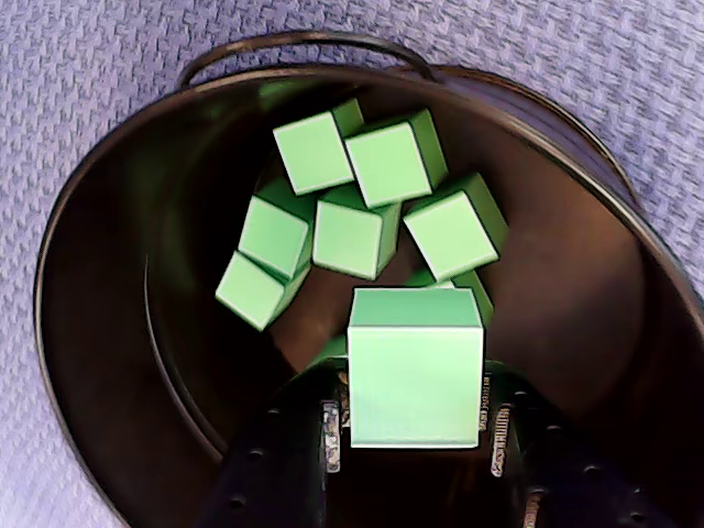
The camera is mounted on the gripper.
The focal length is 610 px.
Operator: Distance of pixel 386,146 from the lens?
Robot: 6.4in
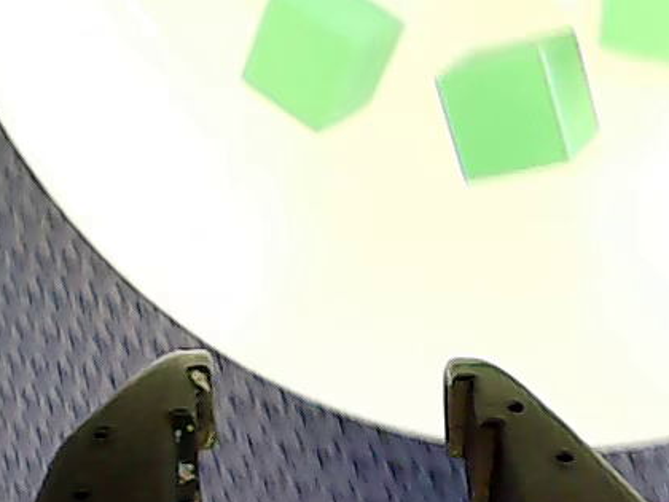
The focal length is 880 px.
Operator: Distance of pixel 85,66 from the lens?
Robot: 7.9in
